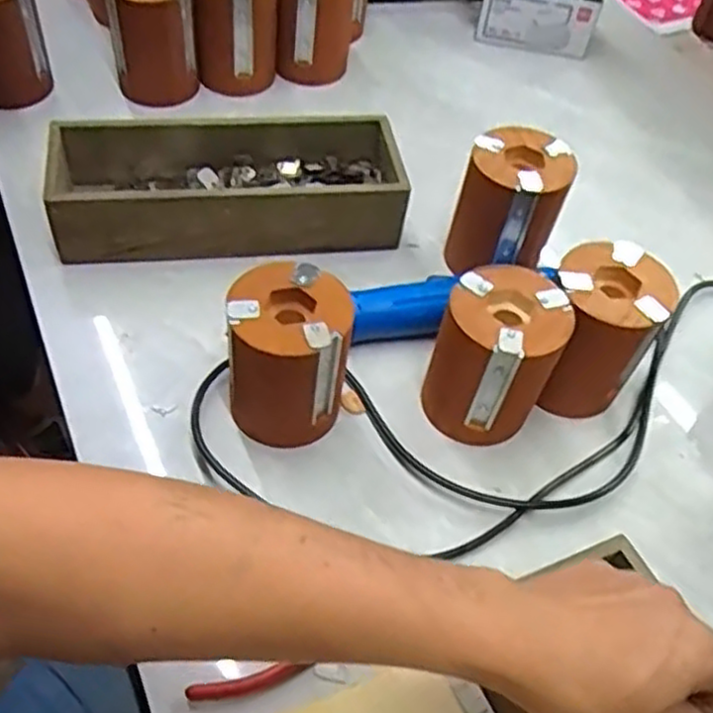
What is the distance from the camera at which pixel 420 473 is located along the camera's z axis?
1.670 feet

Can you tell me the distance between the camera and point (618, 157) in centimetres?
77.6

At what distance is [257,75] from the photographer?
75.8 cm

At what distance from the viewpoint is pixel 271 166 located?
66.9 centimetres

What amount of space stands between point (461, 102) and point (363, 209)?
0.25 meters

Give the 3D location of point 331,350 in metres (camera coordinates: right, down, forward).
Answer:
(-0.016, -0.003, 0.459)

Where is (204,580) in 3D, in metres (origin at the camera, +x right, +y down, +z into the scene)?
(-0.056, 0.082, 0.262)

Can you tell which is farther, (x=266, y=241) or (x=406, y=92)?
(x=406, y=92)

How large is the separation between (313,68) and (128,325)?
358 millimetres

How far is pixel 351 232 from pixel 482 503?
253 millimetres

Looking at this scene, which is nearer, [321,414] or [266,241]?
[321,414]

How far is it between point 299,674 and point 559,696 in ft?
0.56

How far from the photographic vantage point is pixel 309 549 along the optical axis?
29.0 centimetres

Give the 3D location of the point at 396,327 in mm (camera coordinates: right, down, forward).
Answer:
(30, -20, 570)

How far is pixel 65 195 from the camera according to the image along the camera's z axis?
561mm

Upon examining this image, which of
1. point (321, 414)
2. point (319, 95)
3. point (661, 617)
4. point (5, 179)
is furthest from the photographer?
point (319, 95)

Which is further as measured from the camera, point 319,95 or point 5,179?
point 319,95

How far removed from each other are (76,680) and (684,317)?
551mm

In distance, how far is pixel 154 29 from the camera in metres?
0.69

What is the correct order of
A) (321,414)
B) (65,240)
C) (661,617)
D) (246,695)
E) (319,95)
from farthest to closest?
(319,95), (65,240), (321,414), (246,695), (661,617)

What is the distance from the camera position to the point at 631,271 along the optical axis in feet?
1.71

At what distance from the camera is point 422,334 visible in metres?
0.58

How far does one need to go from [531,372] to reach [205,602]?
281mm
